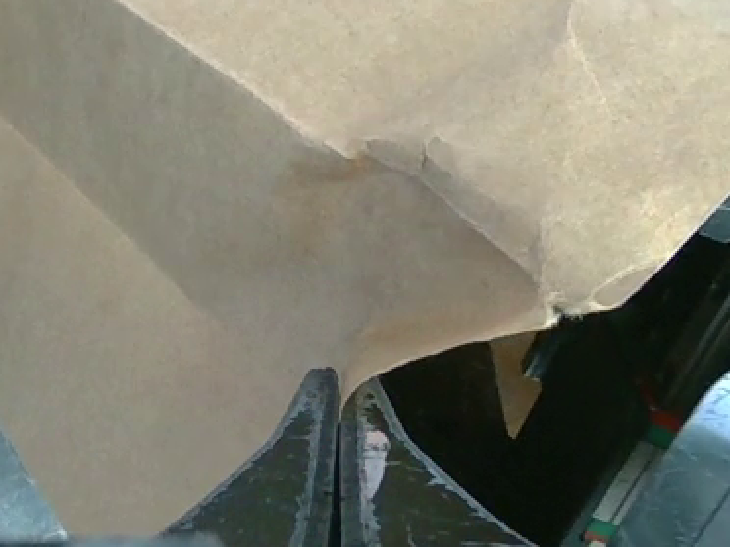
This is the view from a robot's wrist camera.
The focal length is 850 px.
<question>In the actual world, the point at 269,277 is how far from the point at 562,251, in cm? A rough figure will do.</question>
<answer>6 centimeters</answer>
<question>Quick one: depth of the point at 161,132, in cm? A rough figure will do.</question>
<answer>16 centimeters</answer>
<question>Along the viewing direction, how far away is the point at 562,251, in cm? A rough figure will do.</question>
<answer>11 centimeters</answer>
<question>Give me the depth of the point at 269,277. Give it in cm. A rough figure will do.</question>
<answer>15 centimeters</answer>
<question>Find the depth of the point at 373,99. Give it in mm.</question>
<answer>135 millimeters</answer>
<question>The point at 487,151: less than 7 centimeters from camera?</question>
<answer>no</answer>
